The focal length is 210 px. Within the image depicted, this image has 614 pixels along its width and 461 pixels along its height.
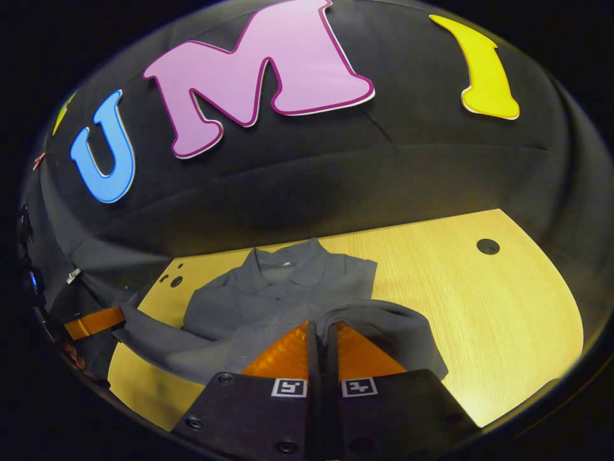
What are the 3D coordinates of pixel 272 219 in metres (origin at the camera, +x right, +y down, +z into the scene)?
(-0.075, -0.028, 0.444)

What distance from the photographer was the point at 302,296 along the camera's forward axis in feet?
1.155

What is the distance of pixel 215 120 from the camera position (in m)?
0.259

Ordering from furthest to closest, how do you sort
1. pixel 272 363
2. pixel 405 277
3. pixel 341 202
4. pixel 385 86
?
pixel 341 202 > pixel 405 277 > pixel 385 86 > pixel 272 363

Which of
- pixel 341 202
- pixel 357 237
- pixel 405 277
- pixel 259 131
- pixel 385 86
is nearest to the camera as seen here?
pixel 385 86

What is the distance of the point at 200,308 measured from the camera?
0.365 metres

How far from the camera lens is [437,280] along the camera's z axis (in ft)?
0.942

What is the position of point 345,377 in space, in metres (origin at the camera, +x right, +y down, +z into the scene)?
(0.017, 0.076, 0.070)

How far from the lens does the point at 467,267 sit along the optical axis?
280 millimetres

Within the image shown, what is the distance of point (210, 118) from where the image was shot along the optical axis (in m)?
0.256

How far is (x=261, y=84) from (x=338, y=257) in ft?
1.245

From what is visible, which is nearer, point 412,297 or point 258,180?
point 412,297

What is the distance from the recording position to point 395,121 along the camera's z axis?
0.254 meters

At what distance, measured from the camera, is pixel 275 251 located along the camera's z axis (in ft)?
1.613

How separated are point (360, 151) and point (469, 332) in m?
0.357

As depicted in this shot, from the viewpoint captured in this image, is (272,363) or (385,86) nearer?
(272,363)

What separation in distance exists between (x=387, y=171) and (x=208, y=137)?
316 millimetres

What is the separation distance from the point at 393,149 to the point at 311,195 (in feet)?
0.583

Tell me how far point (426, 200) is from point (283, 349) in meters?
0.410

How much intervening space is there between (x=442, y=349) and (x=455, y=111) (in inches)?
16.18

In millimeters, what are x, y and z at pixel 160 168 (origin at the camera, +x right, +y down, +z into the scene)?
(-303, -146, 326)

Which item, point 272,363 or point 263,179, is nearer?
point 272,363

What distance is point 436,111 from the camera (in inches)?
8.82
